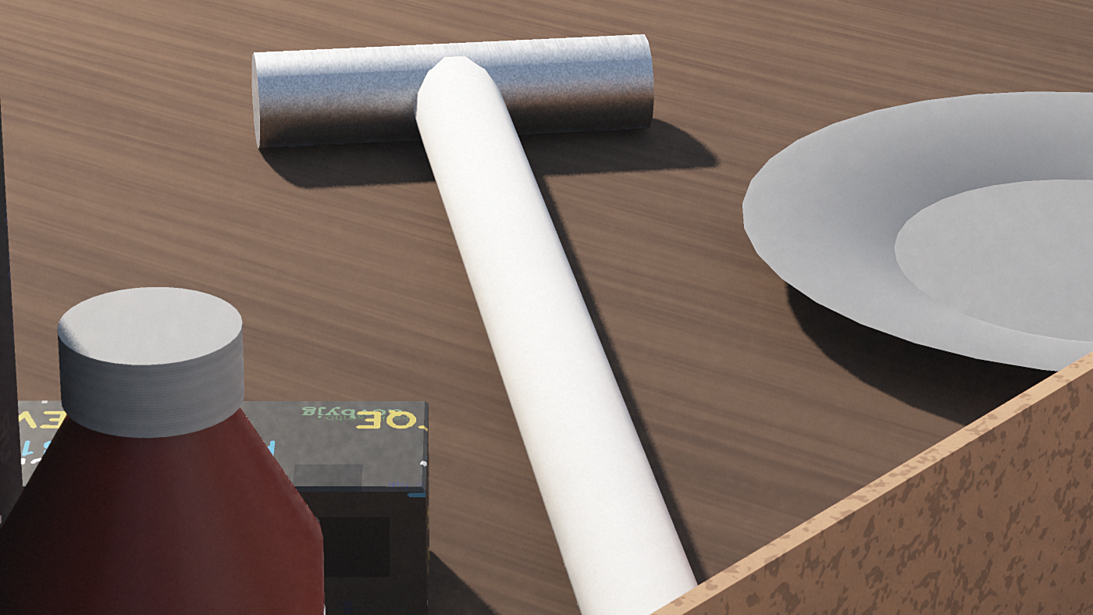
Am I right that the spot at <787, 257> is closer to the camera than the spot at <89, 545>, or not? (Y/N) Answer: N.
Say which is nearer to the lens: the spot at <905, 546> or the hammer seen at <514, 261>. Use a full sentence. Answer: Between the spot at <905, 546> and the hammer seen at <514, 261>, the one that comes first in depth is the spot at <905, 546>.
the depth at the spot at <459, 442>? Use a full sentence. Answer: As far as I can tell, the spot at <459, 442> is 84.2cm from the camera.
From this vantage point, how far off is the spot at <707, 230>? Use a full sentence. Answer: The scene depth at the spot at <707, 230> is 95.6cm.
what depth is the spot at <664, 477> at
Use a full sentence. Answer: Relative to the camera, the spot at <664, 477> sits at a depth of 82.7cm.
